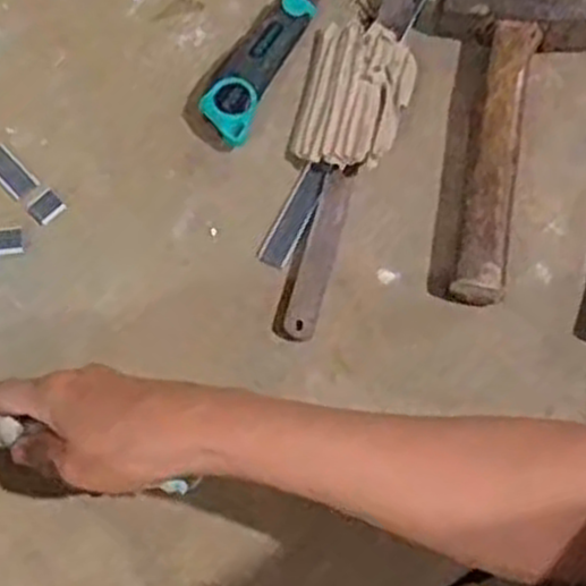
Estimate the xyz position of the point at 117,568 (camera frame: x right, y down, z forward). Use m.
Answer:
(-0.096, 0.150, 0.497)

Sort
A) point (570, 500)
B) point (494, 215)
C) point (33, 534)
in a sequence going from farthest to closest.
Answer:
1. point (494, 215)
2. point (33, 534)
3. point (570, 500)

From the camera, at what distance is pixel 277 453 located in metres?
0.419

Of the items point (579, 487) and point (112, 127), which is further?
point (112, 127)

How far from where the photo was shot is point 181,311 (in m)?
0.560

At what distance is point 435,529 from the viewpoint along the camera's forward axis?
41.0 centimetres

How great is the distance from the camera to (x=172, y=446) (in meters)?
0.422

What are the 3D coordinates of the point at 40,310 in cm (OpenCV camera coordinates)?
(-15.5, 1.1, 55.0)

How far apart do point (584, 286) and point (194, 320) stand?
9.62 inches

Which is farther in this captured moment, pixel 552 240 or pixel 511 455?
pixel 552 240

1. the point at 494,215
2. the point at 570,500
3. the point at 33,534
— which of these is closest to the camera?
the point at 570,500

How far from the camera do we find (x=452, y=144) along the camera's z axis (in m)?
0.612

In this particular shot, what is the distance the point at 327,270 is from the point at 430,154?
0.113 metres

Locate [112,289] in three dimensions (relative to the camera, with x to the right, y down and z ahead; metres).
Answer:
(-0.113, -0.002, 0.563)

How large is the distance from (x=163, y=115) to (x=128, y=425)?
267 millimetres

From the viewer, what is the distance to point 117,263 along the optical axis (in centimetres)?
57.1

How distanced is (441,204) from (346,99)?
95 mm

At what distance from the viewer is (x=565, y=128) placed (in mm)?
635

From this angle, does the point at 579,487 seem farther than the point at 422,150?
No

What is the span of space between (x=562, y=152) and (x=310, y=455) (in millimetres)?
321

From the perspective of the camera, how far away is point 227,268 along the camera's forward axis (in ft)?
1.877

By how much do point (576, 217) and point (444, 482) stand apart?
273mm

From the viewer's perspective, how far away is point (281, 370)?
1.788ft
